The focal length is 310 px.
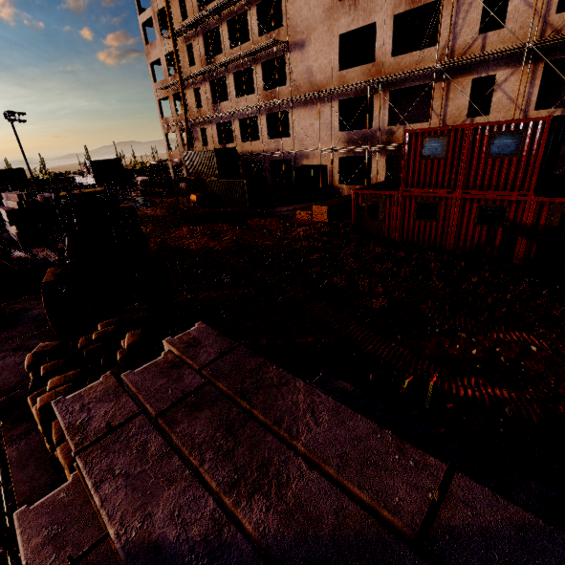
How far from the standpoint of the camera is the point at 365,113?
26634mm

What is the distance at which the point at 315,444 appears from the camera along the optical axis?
2.42m

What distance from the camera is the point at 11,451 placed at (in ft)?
19.8

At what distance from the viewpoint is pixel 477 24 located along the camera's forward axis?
53.7ft

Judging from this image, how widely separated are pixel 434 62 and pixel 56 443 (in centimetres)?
2417

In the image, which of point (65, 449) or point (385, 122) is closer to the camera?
point (65, 449)

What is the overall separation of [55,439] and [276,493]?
4.70 m

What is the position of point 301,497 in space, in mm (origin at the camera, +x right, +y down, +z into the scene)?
(124, 1434, 2071)

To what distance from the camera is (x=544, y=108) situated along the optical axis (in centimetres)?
2081

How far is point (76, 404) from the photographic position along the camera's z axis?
2.97m

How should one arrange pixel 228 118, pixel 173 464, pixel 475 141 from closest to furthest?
1. pixel 173 464
2. pixel 475 141
3. pixel 228 118

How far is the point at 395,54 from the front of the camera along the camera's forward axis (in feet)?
86.5

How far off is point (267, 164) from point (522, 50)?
793 inches

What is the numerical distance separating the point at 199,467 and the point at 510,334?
8.95 metres

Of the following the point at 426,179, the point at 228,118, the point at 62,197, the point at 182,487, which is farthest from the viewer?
the point at 228,118

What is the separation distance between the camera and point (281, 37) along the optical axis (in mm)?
24298

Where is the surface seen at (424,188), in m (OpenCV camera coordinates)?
(6.29, -4.17, 13.66)

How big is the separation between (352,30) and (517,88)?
11.2 metres

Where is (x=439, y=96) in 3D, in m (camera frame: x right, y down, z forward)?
(9.51, -11.36, 18.67)

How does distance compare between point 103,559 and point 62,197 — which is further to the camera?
point 62,197

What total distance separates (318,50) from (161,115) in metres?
22.9

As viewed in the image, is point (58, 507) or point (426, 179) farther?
point (426, 179)

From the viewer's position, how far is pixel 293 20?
75.8 feet
